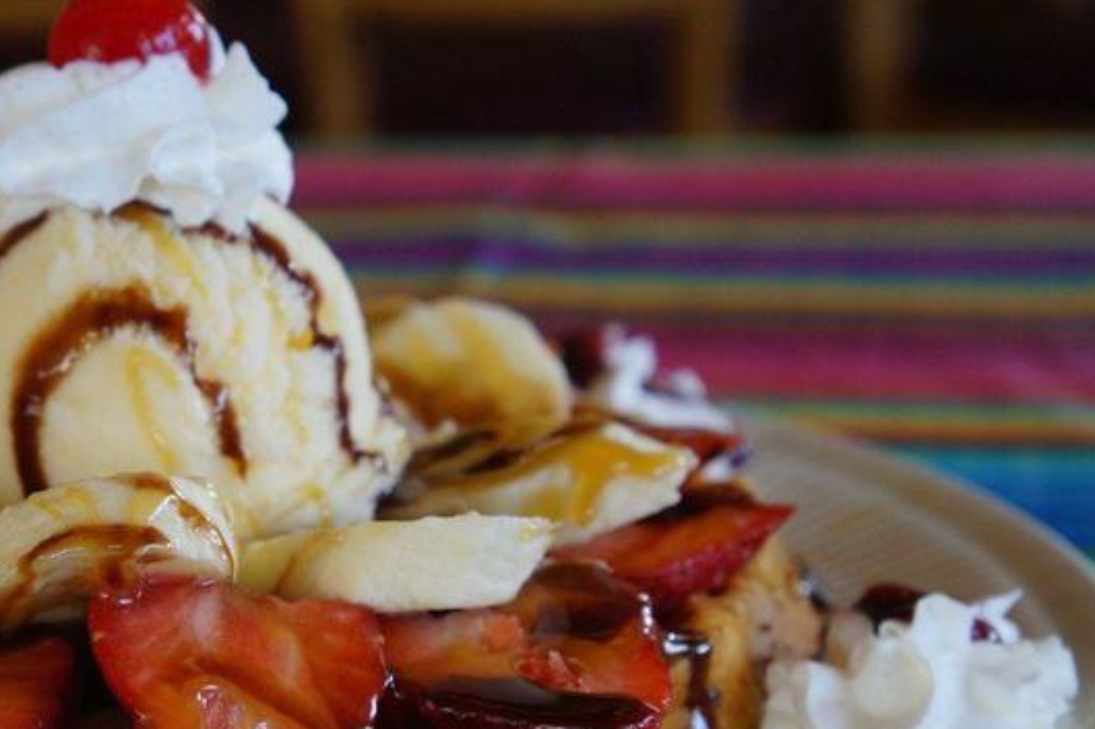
What's the span of the banana slice at [548, 480] along its longest direction?
Answer: close to 0.041 metres
Guess how far the vanilla ice cream scoop is from the lens.
Answer: 0.420 metres from the camera.
